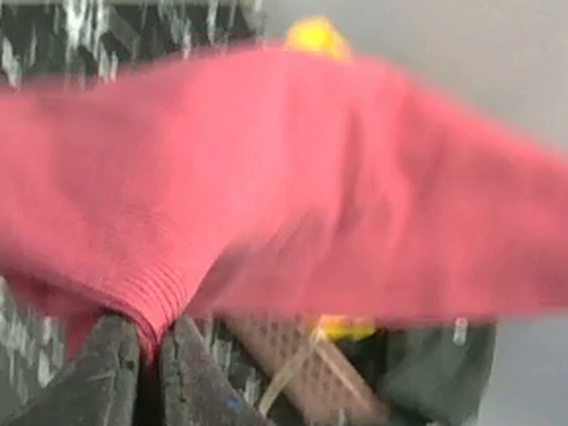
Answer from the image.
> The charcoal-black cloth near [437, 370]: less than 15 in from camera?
No.
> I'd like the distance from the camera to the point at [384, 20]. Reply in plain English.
From where the picture was taken, the point at [384, 20] is about 952 mm away.
